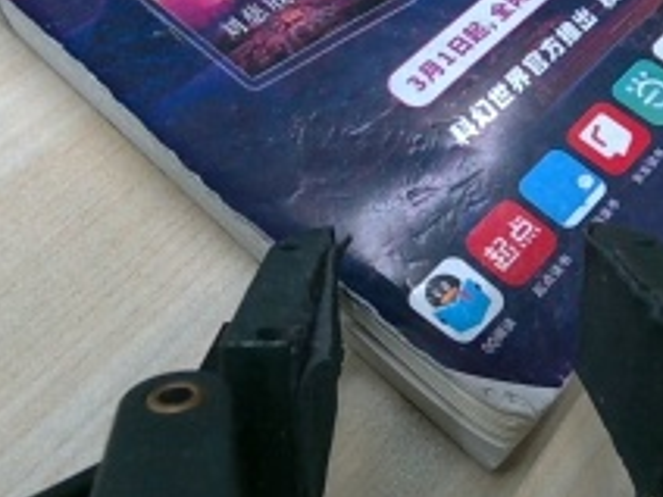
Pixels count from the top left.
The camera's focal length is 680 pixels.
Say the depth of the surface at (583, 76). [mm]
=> Estimated at 129 millimetres.
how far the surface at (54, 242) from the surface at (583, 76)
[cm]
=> Around 10.6 centimetres, point to point.
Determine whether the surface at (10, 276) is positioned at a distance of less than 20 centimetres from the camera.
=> Yep.
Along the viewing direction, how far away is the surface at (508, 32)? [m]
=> About 0.136 metres from the camera.
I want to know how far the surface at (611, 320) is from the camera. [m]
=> Estimated at 0.080 metres.
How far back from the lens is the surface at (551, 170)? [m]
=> About 0.109 metres.
